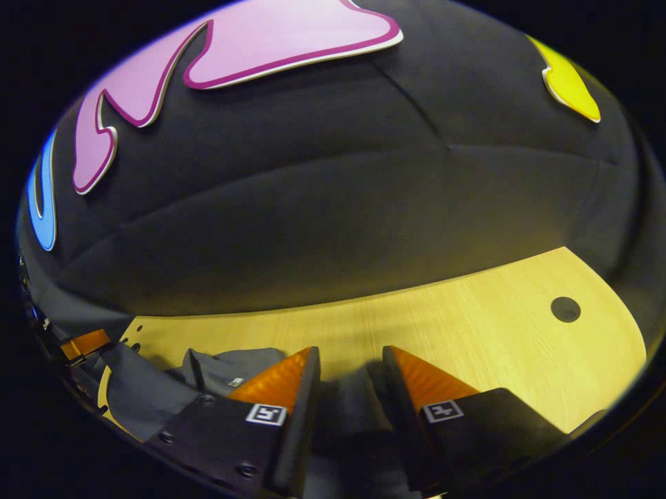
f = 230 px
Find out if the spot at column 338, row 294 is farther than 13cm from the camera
yep
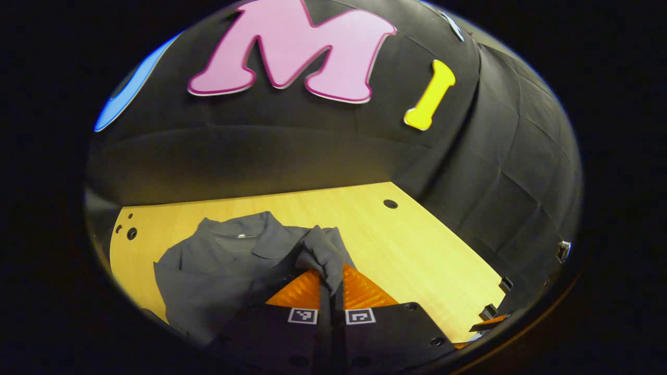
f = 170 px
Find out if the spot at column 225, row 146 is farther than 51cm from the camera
nope
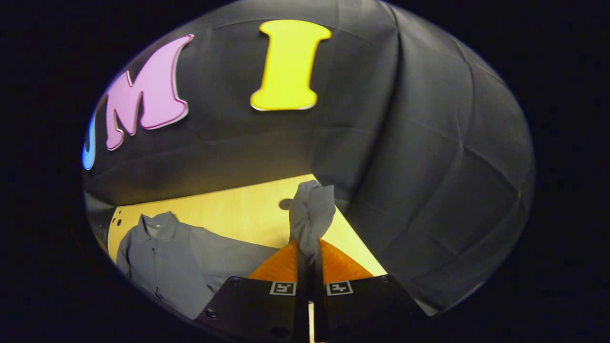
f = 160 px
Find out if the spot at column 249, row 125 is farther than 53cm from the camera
nope
